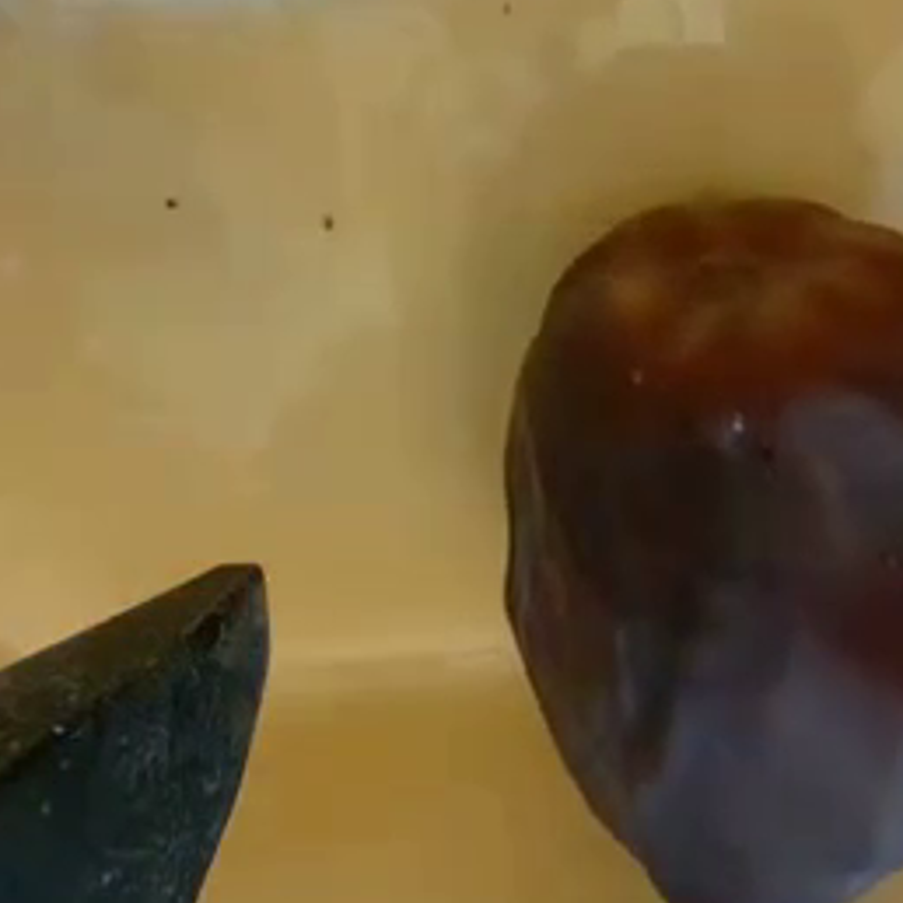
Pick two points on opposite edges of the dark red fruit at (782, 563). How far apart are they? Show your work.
Physical size: about 6.8 cm
Endpoints: (654, 212), (894, 870)
Apparent size = sqrt((894 - 654)^2 + (870 - 212)^2) = 700 px
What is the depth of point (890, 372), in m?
0.097
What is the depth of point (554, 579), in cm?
11.1
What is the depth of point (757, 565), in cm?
9.5
